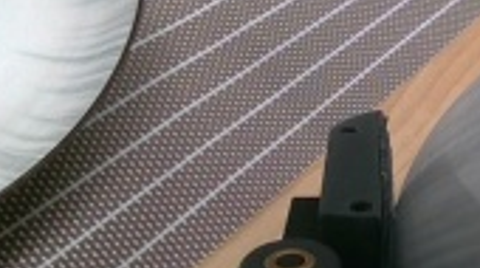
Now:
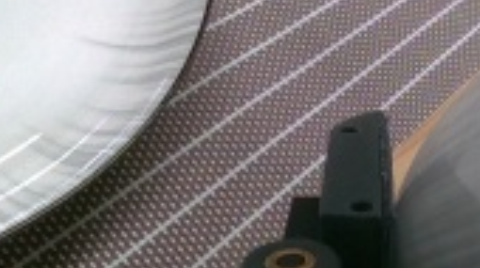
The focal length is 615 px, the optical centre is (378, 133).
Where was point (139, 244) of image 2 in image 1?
[78, 239]
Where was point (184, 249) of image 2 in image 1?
[121, 244]
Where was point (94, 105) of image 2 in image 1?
[30, 113]
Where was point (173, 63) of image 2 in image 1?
[102, 74]
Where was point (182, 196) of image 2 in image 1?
[119, 195]
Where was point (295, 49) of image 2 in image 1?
[233, 56]
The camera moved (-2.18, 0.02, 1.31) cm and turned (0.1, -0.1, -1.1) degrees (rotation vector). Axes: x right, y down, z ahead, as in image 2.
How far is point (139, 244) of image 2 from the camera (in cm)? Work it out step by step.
Match in image 1: (78, 239)
Lens distortion: small
With the camera's turn undone = (78, 239) rotated by (-0.1, 0.1, 1.1) degrees = (77, 234)
Shift in x = 77 − 139 = -62 px
Pixels from centre = 77 − 378 = -301 px
Depth = (focal length × move right − pixels from centre × move ahead) / shift = (615 × (-2.18) − (-301) × 1.31) / (-62) = (-1340.7 − (-394.31)) / (-62) = -946.39 / (-62) = 15.3 cm
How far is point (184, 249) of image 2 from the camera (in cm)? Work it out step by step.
Match in image 1: (121, 244)
Lens distortion: small
With the camera's turn undone = (121, 244) rotated by (-0.1, 0.1, 1.1) degrees = (120, 240)
Shift in x = 120 − 184 = -64 px
Pixels from centre = 120 − 378 = -258 px
Depth = (focal length × move right − pixels from centre × move ahead) / shift = (615 × (-2.18) − (-258) × 1.31) / (-64) = (-1340.7 − (-337.98)) / (-64) = -1002.72 / (-64) = 15.7 cm
